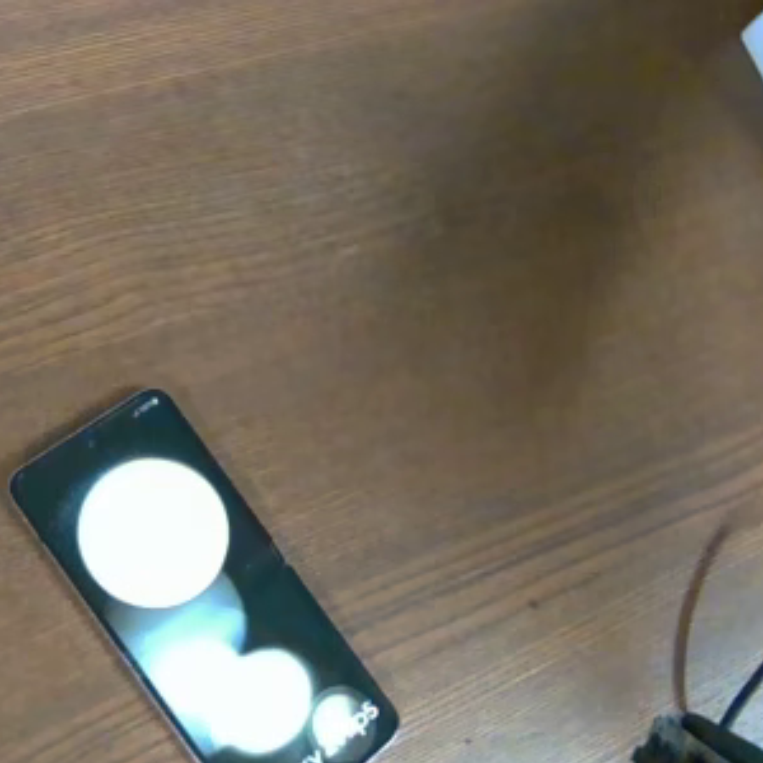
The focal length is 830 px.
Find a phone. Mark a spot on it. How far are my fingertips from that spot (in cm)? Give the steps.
Where the fingertips would meet: pixel (265, 751), depth ≈ 9.5 cm
Phone: pixel (263, 690), depth ≈ 31.0 cm
Ahead = object depth − fingertip depth = 31.0 − 9.5 = 21.5 cm
Right of the fingertips ≈ -0.3 cm
Down from the fingertips ≈ 5.3 cm
Total distance = √(ahead² + right² + down²) = √(21.5² + (-0.3)² + 5.3²) = 22.1 cm
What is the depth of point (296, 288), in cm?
36.0
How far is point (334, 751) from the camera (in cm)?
31.0
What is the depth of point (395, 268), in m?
0.37
